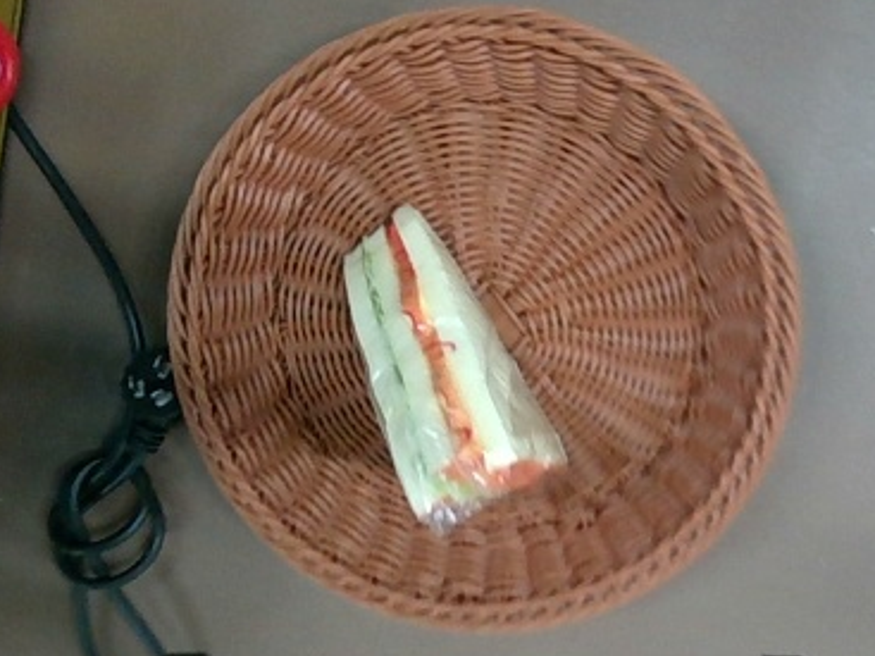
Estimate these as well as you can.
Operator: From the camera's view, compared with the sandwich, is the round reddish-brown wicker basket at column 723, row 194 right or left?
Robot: Right
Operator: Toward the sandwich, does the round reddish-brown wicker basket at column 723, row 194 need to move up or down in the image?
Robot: Down
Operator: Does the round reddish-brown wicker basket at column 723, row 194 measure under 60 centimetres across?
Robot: Yes
